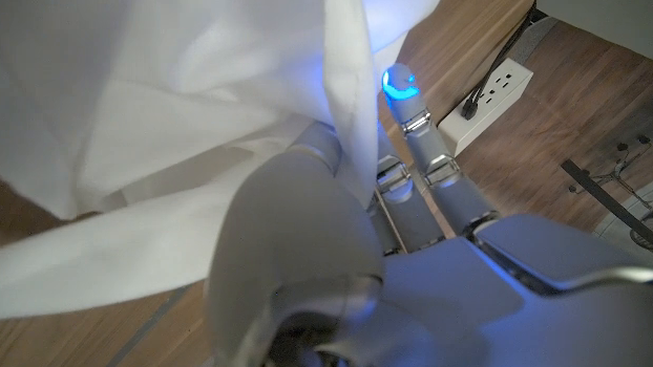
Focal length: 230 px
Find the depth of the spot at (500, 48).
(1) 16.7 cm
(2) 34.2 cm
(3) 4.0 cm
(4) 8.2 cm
2
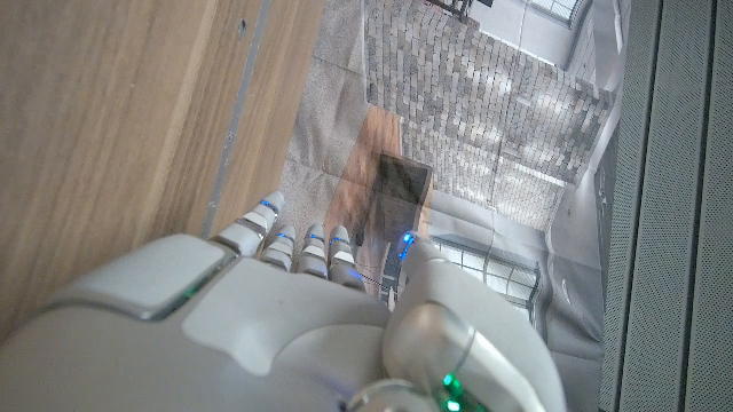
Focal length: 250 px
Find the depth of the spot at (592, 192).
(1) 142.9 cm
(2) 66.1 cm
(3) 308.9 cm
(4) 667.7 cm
2
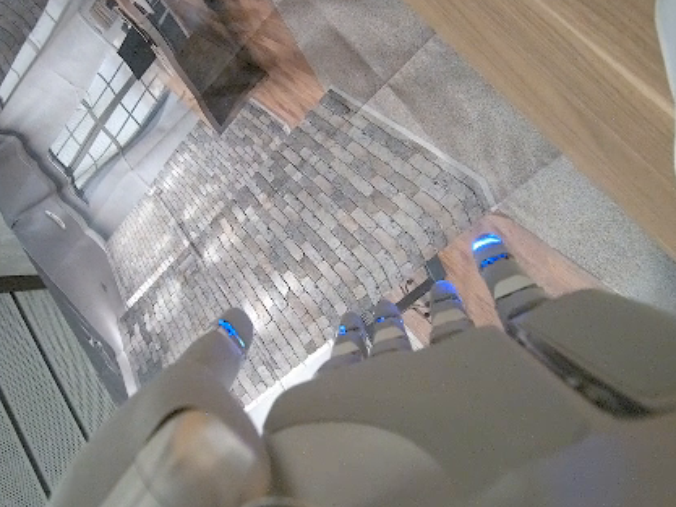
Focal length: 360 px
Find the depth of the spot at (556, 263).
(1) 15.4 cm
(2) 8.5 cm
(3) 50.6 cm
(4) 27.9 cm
3
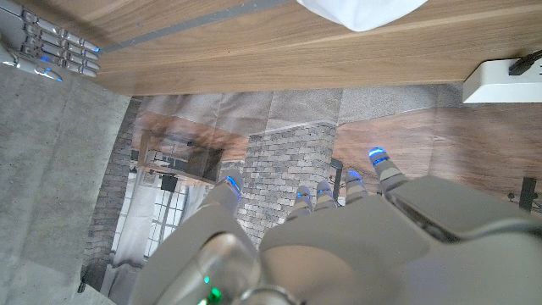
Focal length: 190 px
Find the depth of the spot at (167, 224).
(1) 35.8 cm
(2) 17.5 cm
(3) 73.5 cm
3
